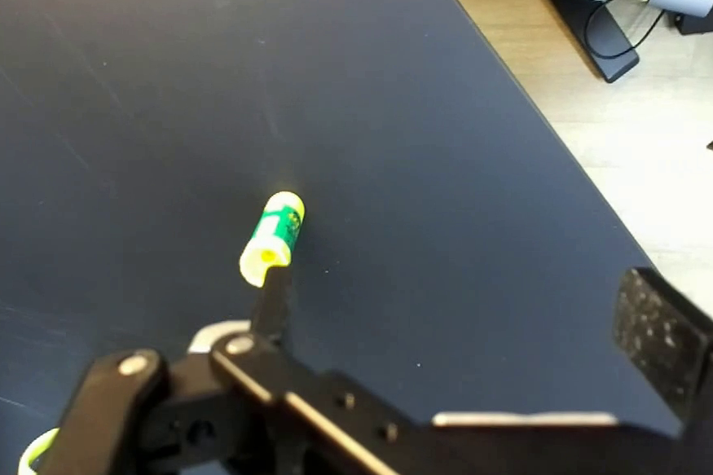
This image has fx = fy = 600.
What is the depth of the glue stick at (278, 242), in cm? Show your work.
True span ≈ 3.0 cm
Edge pixels: (254, 230), (293, 249)
Span in pixels = √((293 − 254)² + (249 − 230)²) = 43 px
Depth = focal length × true span / span in pixels = 600 × 3.0 / 43 = 41.9 cm
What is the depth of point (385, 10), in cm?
43.2
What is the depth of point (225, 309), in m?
0.522
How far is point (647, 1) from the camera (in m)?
1.098
